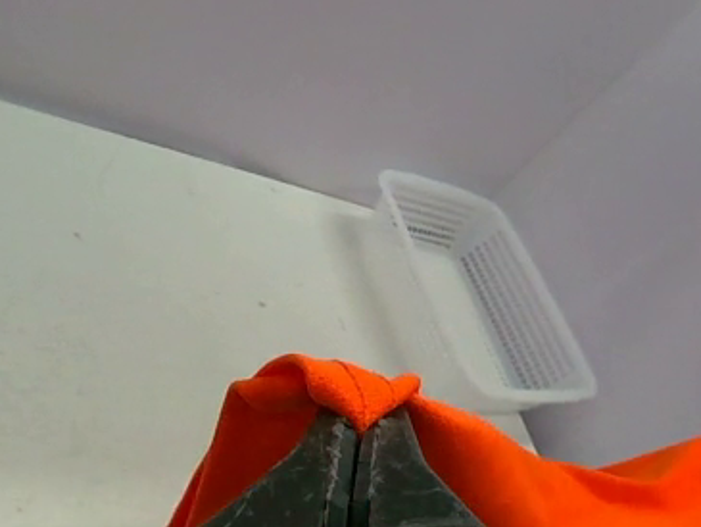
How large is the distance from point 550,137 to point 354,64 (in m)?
0.359

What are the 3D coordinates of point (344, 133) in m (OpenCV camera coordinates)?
(-0.006, -0.168, 1.010)

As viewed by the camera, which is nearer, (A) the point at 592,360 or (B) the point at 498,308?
(A) the point at 592,360

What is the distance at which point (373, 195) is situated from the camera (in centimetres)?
112.1

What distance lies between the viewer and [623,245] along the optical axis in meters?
1.010

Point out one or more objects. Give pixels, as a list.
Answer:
- cloth (604, 489)

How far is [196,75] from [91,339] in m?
0.338

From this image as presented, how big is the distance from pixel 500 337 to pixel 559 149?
29.3 cm

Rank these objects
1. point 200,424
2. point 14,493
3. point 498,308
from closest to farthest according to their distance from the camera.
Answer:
point 14,493 < point 200,424 < point 498,308

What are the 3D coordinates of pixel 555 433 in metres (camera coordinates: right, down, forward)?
(0.291, 0.240, 1.035)

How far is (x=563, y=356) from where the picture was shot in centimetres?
101.7

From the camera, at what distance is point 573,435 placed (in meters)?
1.015

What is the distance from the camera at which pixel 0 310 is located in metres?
0.660

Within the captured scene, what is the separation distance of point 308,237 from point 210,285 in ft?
0.638

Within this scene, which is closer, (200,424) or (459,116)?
(200,424)

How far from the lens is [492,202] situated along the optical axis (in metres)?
1.206

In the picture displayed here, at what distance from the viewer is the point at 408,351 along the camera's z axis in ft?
3.149

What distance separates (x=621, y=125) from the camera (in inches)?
41.16
